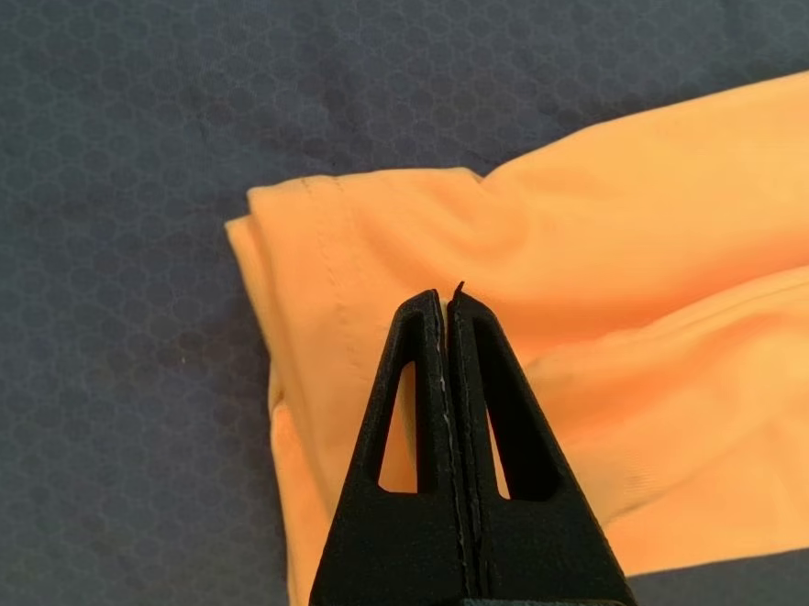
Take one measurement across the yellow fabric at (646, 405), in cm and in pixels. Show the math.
Physical size ≈ 12.9 cm
Opposite edges: (600, 125), (674, 567)
Apparent size = sqrt((674 - 600)^2 + (567 - 125)^2) = 448 px
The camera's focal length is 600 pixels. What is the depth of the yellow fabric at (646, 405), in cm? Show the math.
Depth = focal length * physical size / apparent size = 600 * 12.9 / 448 = 17.3 cm
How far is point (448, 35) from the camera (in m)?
0.168
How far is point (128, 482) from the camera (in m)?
0.168
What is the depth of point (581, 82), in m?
0.175
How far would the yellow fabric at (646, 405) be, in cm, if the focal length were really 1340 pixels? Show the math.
Depth = focal length * physical size / apparent size = 1340 * 12.9 / 448 = 38.6 cm
